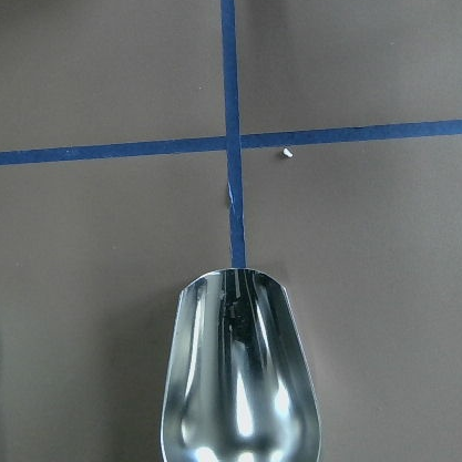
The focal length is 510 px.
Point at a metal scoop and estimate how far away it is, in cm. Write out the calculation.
Pixel: (239, 394)
Endpoints: (170, 365), (306, 365)
Apparent size = 306 - 170 = 136 px
True size ≈ 8.8 cm
Distance = focal length * true size / apparent size = 510 * 8.8 / 136 = 33.0 cm
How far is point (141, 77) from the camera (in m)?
0.379
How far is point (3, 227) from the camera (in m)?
0.381
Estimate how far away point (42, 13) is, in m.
0.392
